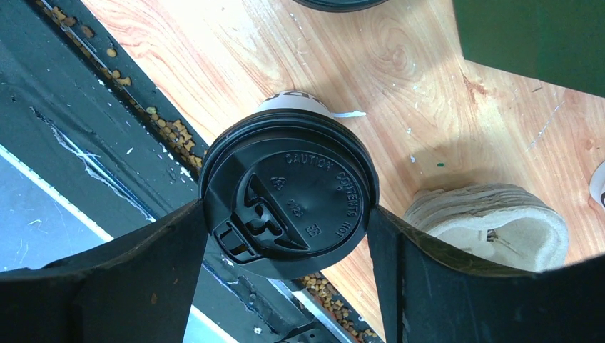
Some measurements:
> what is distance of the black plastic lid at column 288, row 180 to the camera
about 5.1in
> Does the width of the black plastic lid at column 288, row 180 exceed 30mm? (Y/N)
Y
